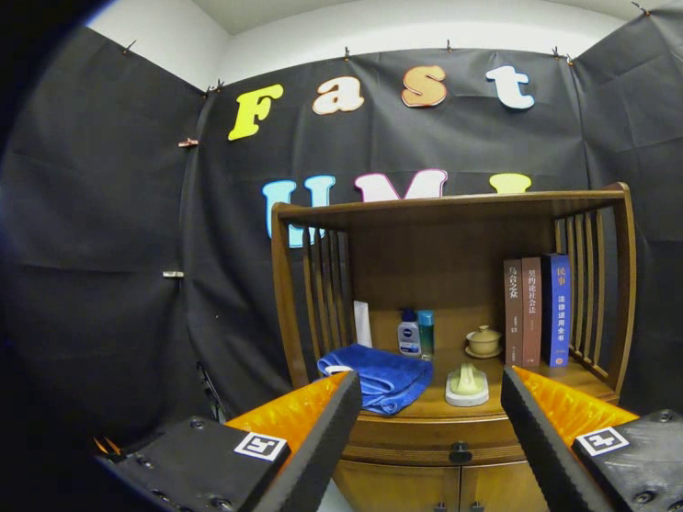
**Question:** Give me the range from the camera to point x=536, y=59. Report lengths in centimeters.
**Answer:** Looks like 93.3 cm.

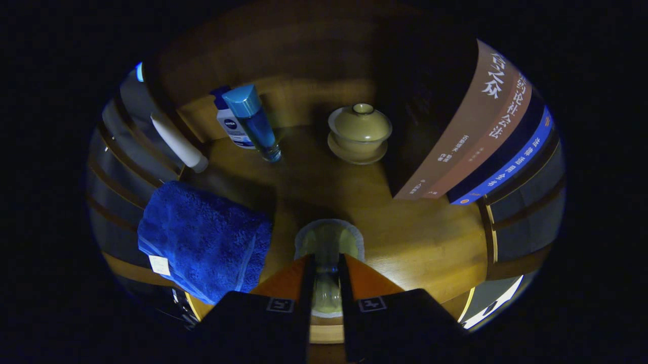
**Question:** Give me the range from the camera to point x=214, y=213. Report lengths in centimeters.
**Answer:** Looks like 14.2 cm.

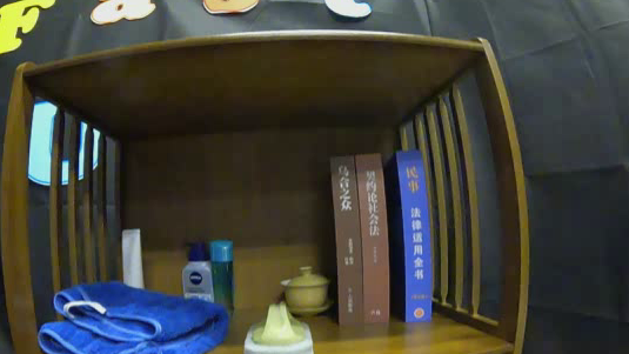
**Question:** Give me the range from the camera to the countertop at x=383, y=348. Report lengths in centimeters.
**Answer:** Looks like 38.6 cm.

